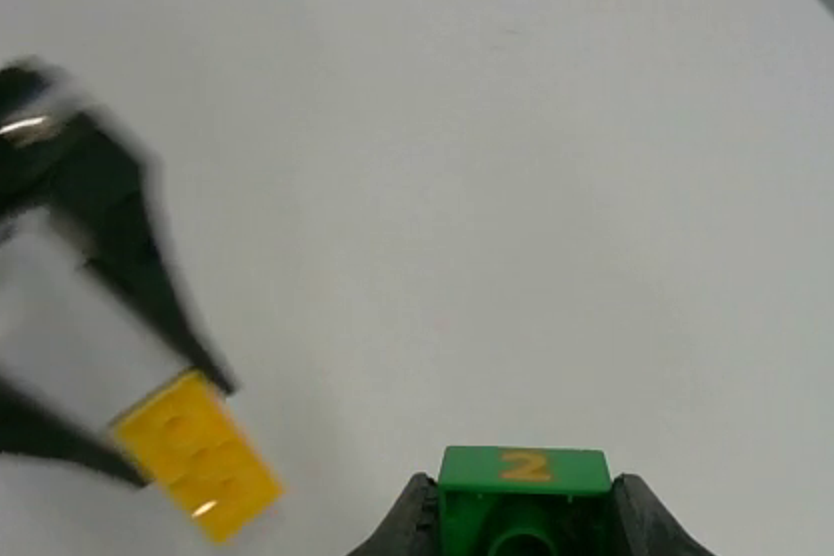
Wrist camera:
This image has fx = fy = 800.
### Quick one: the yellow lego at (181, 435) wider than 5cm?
No.

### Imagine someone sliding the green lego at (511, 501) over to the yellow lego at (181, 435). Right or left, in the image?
Left.

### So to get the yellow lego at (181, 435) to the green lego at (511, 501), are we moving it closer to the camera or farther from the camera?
Closer.

